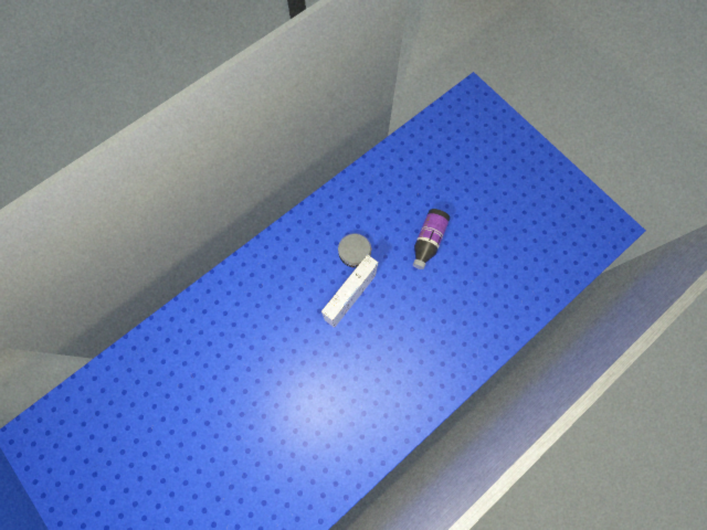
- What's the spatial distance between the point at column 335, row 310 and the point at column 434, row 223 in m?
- 0.348 metres
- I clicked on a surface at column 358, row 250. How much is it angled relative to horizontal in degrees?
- 0 degrees
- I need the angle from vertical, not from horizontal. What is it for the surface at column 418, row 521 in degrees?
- 0 degrees
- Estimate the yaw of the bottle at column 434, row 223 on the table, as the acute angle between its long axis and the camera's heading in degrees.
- 22 degrees
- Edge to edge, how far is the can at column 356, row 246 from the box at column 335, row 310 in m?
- 0.012 metres
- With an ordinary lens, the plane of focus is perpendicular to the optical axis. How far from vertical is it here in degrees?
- 74 degrees
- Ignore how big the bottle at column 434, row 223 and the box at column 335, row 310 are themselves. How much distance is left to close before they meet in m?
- 0.097 metres
